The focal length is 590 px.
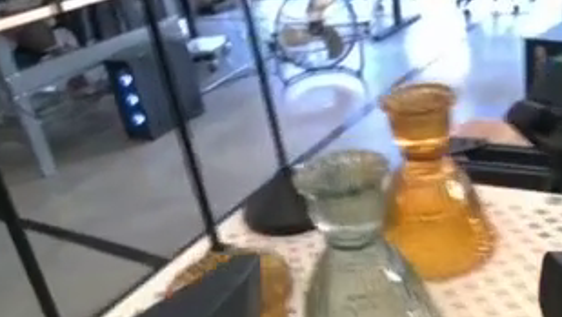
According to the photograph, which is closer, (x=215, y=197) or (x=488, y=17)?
(x=215, y=197)

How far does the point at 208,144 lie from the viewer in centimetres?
331.7

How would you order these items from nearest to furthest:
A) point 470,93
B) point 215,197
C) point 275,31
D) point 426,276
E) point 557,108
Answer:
point 426,276
point 557,108
point 215,197
point 470,93
point 275,31

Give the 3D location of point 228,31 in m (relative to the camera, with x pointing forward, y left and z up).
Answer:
(5.033, 0.422, 1.047)

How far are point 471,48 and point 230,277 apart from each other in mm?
4206

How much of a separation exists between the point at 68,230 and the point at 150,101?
3.389ft

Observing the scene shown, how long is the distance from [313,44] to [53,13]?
164.3 cm

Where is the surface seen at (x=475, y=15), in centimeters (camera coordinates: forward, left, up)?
(461.6, -156.3, 114.6)

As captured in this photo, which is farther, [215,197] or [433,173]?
[215,197]

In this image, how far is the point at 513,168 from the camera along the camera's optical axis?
68.6cm

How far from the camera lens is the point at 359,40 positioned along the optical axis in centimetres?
411.3

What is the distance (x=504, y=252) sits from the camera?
32.2cm

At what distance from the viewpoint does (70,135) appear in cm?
395.7

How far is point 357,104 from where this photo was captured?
342.3cm

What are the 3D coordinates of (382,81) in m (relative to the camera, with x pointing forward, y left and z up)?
(3.751, -0.658, 0.493)

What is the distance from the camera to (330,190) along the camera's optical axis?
9.33 inches

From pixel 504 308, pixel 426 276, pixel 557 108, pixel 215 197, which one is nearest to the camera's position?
pixel 504 308

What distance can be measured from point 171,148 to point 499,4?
9.323ft

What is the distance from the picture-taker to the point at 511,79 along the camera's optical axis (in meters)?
3.331

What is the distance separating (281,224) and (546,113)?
255mm

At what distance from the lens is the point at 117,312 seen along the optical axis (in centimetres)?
34.3

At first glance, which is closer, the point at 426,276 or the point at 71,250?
the point at 426,276

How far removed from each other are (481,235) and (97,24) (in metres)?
3.725
